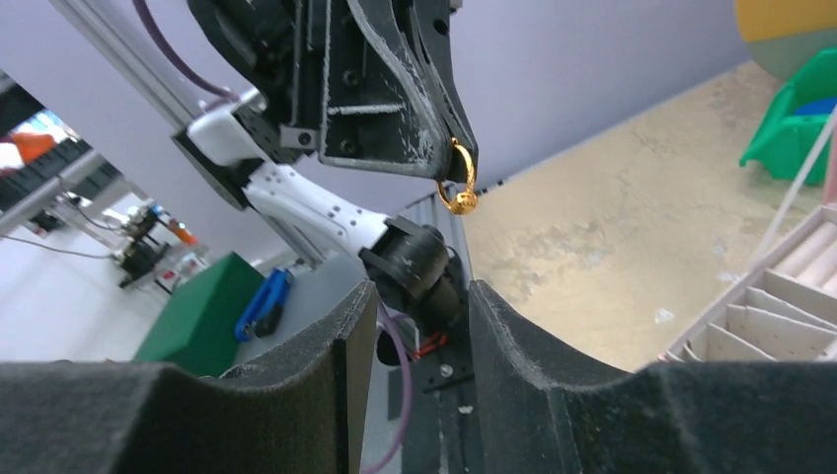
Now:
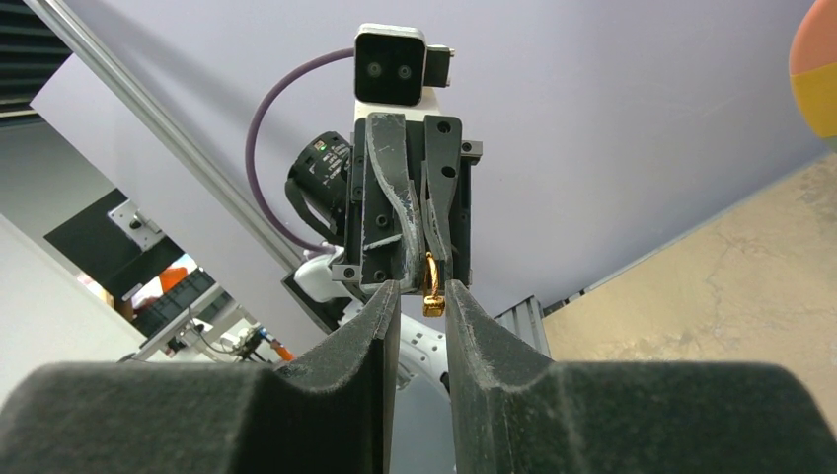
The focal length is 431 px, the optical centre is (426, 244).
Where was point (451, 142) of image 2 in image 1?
moved
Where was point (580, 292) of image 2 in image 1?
[499, 183]
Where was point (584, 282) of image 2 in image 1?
[503, 173]
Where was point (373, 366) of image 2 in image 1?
on the gripper
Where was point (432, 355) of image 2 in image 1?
[351, 231]
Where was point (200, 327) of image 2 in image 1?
[76, 200]
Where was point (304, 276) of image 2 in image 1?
[201, 131]
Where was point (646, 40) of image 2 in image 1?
out of view
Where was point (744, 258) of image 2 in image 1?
[654, 157]
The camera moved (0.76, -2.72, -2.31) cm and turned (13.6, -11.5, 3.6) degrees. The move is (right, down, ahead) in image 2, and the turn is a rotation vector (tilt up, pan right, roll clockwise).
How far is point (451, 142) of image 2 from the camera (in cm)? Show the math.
Same point in image 1: it moved, so can't triangulate
Depth ≈ 23.0 cm
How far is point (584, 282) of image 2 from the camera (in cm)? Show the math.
Same point in image 1: (503, 173)
Lens distortion: small
With the camera's turn undone = (503, 173) rotated by (-13.6, 11.5, -3.6) degrees = (594, 267)
Disparity in y = 267 - 282 = -15 px
Pixels from centre = 267 - 244 = 23 px
Depth = (focal length · move down - pixels from centre · move ahead) / disparity = (431 · (-2.72) - 23 · (-2.31)) / (-15) = (-1172.32 - (-53.13)) / (-15) = -1119.19 / (-15) = 74.6 cm
